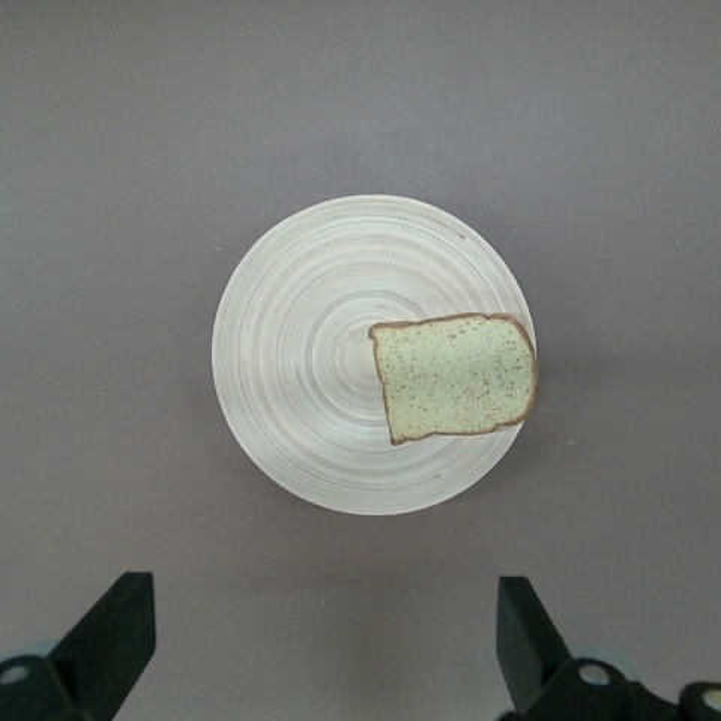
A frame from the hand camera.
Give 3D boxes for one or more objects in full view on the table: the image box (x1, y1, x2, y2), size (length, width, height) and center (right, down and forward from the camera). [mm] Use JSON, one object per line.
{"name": "round white plate", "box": [212, 195, 536, 515], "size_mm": [294, 281, 35], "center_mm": [6, 1, 551]}

